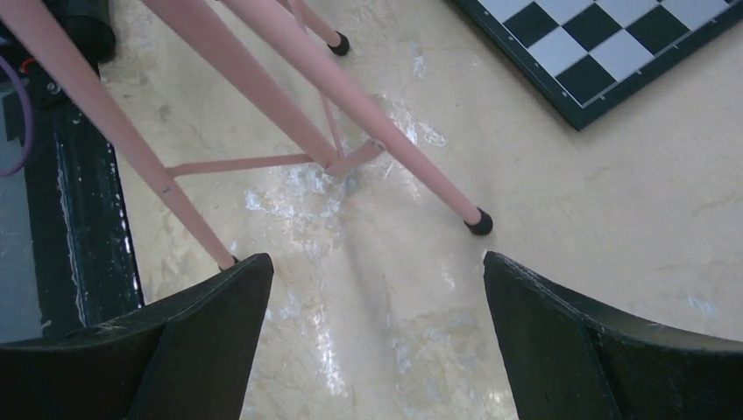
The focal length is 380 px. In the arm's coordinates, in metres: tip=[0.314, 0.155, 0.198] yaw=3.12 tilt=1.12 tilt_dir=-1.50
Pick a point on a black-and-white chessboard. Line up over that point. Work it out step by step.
Black-and-white chessboard: pixel (591, 47)
Spot straight below the gripper: (417, 308)
Gap right in the image ≈ 0.159 m
Gap up in the image ≈ 0.210 m
Image right, in the arm's axes = (cos(yaw), sin(yaw)) = (cos(3.12), sin(3.12)) = (-1.000, 0.022)
Image up, in the arm's axes = (-sin(yaw), cos(yaw)) = (-0.022, -1.000)
Move = gap right · image right + gap up · image up = 0.159 · (-1.000, 0.022) + 0.210 · (-0.022, -1.000) = (-0.164, -0.207) m
New position = tip + move = (0.314, 0.155) + (-0.164, -0.207) = (0.150, -0.052) m
Distance to move = √((-0.164)² + (-0.207)²) = 0.264 m
Lined up before the move (within 0.02 m)? 0.264 ≥ 0.02, so no
